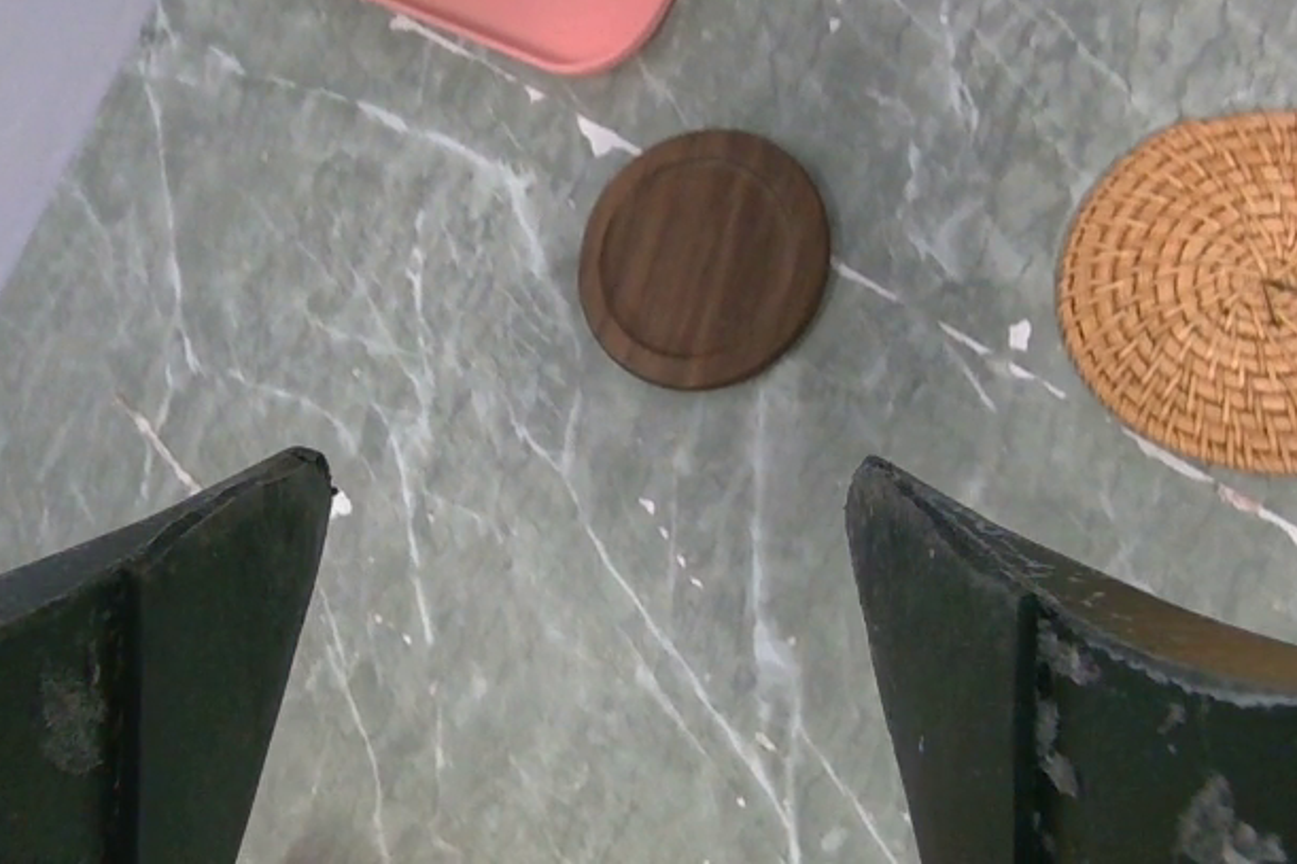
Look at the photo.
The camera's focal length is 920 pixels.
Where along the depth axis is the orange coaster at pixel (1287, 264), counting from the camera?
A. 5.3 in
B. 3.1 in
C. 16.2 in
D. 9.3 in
D
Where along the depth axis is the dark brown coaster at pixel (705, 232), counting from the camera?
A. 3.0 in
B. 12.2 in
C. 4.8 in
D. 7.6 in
B
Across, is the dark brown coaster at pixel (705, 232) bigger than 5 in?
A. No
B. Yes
A
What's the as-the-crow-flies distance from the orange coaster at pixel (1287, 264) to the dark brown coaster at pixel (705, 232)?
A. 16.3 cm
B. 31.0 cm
A
